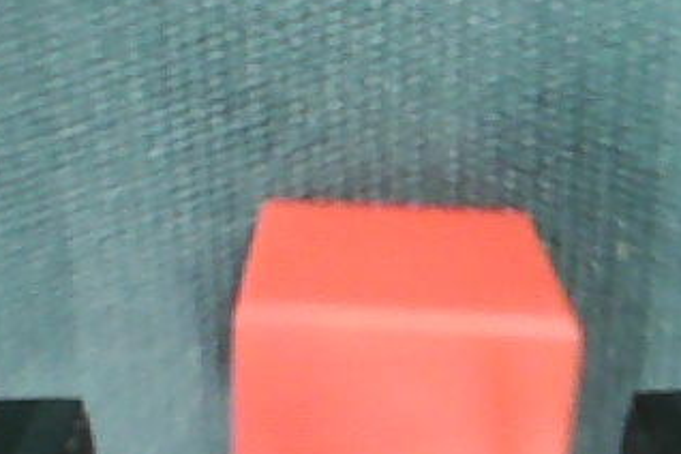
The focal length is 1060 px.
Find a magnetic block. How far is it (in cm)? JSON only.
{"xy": [405, 339], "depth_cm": 11.0}
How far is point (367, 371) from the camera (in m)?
0.111
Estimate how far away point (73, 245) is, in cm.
14.5
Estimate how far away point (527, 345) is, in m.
0.110
